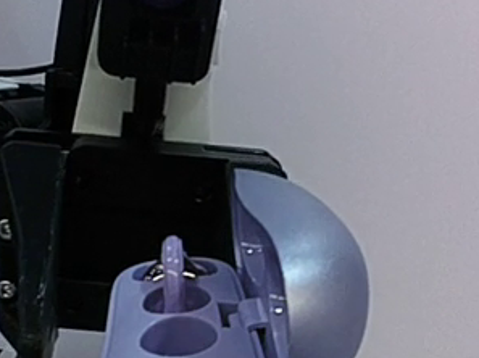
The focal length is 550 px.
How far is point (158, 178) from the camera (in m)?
0.180
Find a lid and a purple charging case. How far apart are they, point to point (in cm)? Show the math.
Lid: at (299, 255), depth ≈ 9.2 cm
Purple charging case: at (213, 342), depth ≈ 9.0 cm
Difference across the image ≈ 2.1 cm
Depth difference = 9.2 - 9.0 = 0.2 cm
Total distance = sqrt(difference across the image^2 + depth difference^2) = sqrt(2.1^2 + 0.2^2) = 2.1 cm
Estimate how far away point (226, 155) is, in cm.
18.9
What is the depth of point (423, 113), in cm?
56.1
